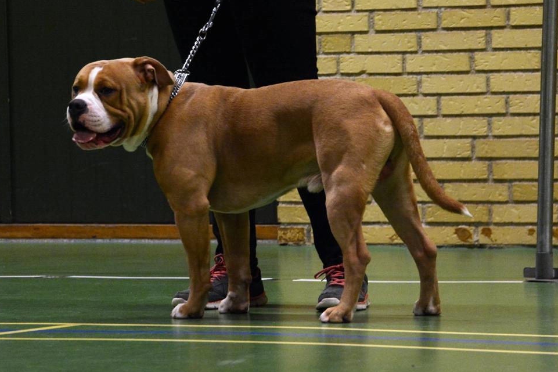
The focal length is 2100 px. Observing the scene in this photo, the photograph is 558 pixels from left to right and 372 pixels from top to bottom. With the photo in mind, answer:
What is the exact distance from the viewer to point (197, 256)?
6339mm

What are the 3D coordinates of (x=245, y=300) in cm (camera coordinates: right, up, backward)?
(-11, -37, -678)

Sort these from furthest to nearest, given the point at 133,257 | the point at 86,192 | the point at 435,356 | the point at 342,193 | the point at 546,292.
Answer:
1. the point at 86,192
2. the point at 133,257
3. the point at 546,292
4. the point at 342,193
5. the point at 435,356

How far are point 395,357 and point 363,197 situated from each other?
4.05 feet

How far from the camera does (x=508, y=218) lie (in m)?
12.6

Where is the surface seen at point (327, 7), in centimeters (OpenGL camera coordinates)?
(31, 112, -1321)

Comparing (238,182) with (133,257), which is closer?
(238,182)

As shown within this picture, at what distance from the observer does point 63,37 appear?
14833 millimetres

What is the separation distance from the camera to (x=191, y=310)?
640 cm

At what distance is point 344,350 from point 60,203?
395 inches

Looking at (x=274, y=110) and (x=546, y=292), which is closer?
(x=274, y=110)

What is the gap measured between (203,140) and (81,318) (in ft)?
2.25

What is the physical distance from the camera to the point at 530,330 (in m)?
5.79

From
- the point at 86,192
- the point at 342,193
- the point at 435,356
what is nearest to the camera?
the point at 435,356

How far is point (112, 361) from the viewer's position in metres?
4.86

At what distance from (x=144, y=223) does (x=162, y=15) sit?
1.45 meters

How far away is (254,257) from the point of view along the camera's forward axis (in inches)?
287

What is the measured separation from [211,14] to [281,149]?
3.37ft

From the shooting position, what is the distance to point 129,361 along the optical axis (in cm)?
484

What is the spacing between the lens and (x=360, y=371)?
4527 millimetres

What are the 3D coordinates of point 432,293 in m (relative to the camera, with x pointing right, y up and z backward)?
(0.47, -0.33, -6.42)

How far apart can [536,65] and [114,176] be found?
11.7ft

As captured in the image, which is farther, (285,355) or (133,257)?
(133,257)
